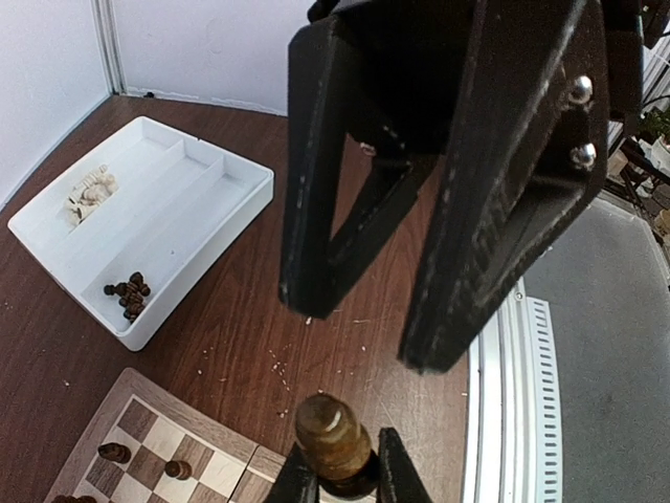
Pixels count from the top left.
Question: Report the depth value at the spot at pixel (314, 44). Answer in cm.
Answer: 8.6 centimeters, roughly.

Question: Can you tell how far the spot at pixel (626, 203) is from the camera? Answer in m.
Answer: Estimated at 0.651 meters.

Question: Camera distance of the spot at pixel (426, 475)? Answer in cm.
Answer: Somewhere near 28.8 centimeters.

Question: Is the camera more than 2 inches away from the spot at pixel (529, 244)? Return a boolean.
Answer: True

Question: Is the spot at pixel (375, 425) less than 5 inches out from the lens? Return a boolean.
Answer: False

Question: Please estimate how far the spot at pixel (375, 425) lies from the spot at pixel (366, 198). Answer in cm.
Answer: 26.9 centimeters

